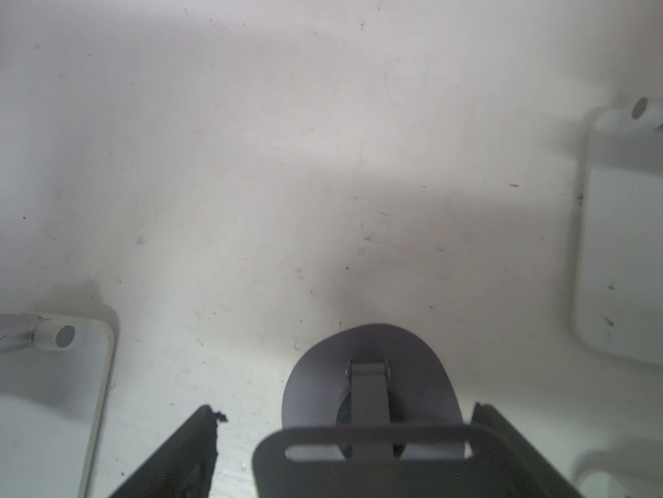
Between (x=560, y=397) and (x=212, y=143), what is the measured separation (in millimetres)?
214

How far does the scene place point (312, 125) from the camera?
176 millimetres

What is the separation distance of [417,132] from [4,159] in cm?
24.1

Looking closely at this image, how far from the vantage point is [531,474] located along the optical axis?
0.213ft

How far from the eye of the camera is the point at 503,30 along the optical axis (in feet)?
0.559

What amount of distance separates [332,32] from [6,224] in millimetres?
214

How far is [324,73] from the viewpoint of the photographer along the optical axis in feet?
0.589

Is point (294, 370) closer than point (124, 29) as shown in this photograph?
Yes

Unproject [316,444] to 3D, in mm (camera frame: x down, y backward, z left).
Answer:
(37, -67, 3)

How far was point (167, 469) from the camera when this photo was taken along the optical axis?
2.88 inches

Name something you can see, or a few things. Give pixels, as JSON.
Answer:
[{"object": "dark grey metal stand", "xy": [366, 480]}]

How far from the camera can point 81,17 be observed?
0.674 feet

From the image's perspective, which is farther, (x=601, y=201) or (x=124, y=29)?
(x=124, y=29)

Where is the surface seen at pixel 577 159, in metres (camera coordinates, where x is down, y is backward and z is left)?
(-0.043, -0.156, -0.127)

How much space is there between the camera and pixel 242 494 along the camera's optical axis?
0.155 m

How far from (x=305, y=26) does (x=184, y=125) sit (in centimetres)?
8.9

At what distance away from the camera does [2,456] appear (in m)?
0.167

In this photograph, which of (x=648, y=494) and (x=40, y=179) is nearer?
(x=648, y=494)
